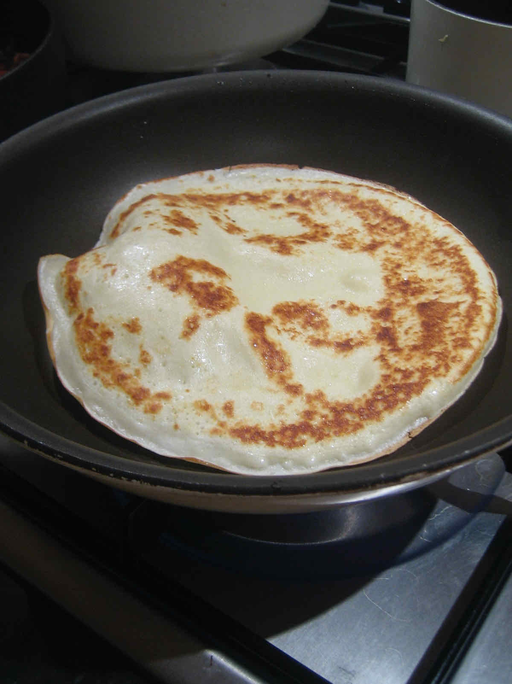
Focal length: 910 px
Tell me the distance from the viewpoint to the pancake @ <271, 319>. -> Its depth is about 16 inches.
